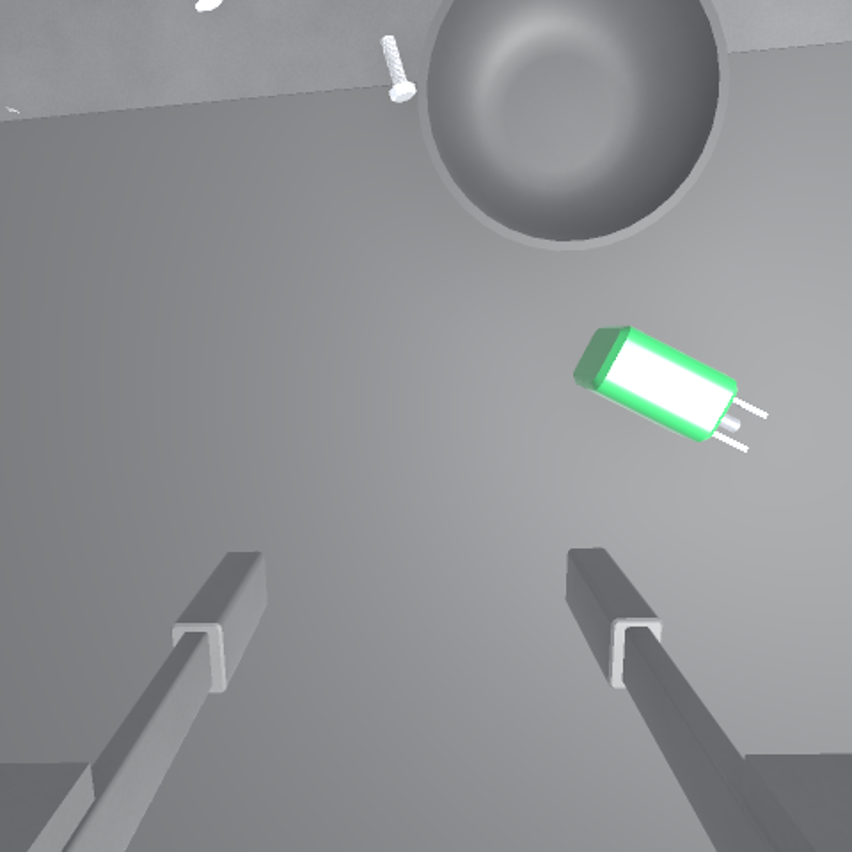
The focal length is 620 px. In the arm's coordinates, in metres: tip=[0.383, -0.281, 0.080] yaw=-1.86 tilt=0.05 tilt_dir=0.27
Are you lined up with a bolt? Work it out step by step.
Bolt: at (396, 71)
Spot straight below the gripper: (421, 483)
Offset right in the image ≈ -0.008 m
Offset up in the image ≈ 0.145 m
Image right, in the arm's axes = (cos(yaw), sin(yaw)) = (cos(-1.86), sin(-1.86)) = (-0.285, -0.958)
Image up, in the arm's axes = (-sin(yaw), cos(yaw)) = (0.958, -0.285)
Move = offset right * image right + offset up * image up = -0.008 * (-0.285, -0.958) + 0.145 * (0.958, -0.285) = (0.141, -0.034) m
Target = tip + move = (0.383, -0.281) + (0.141, -0.034) = (0.524, -0.315) m
Distance to move = sqrt(0.141^2 + (-0.034)^2) = 0.145 m
Lined up (within 0.02 m)? 0.145 >= 0.02, so no
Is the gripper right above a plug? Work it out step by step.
Plug: at (661, 384)
Spot straight below the gripper: (421, 483)
Offset right in the image ≈ 0.077 m
Offset up in the image ≈ 0.041 m
Image right, in the arm's axes = (cos(yaw), sin(yaw)) = (cos(-1.86), sin(-1.86)) = (-0.285, -0.958)
Image up, in the arm's axes = (-sin(yaw), cos(yaw)) = (0.958, -0.285)
Move = offset right * image right + offset up * image up = 0.077 * (-0.285, -0.958) + 0.041 * (0.958, -0.285) = (0.017, -0.085) m
Target = tip + move = (0.383, -0.281) + (0.017, -0.085) = (0.400, -0.366) m
Distance to move = sqrt(0.017^2 + (-0.085)^2) = 0.087 m
Lined up (within 0.02 m)? 0.087 >= 0.02, so no
